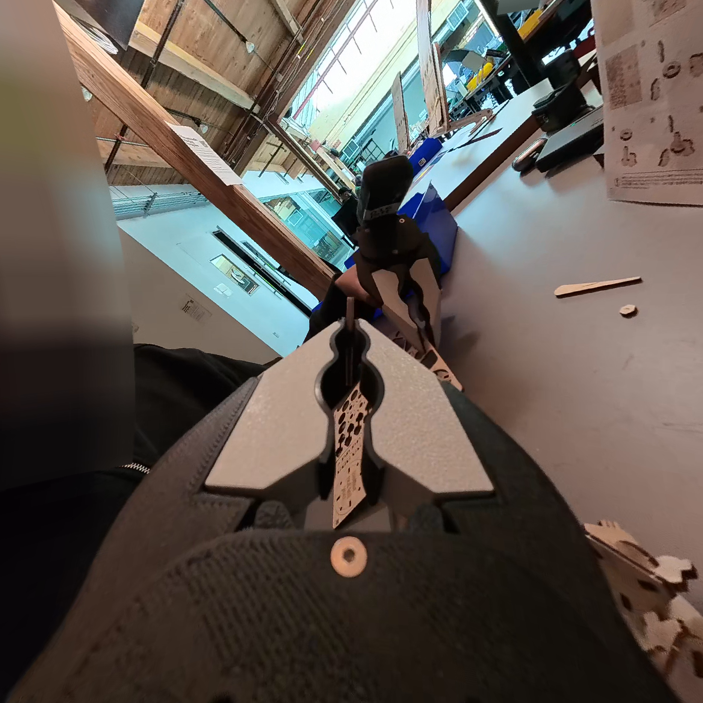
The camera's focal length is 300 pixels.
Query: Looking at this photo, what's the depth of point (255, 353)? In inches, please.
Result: 174.7 inches
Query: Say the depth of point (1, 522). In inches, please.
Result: 8.3 inches
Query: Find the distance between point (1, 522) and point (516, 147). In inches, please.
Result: 37.7 inches
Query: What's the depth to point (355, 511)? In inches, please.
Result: 11.1 inches
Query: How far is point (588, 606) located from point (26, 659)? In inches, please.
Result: 11.8 inches
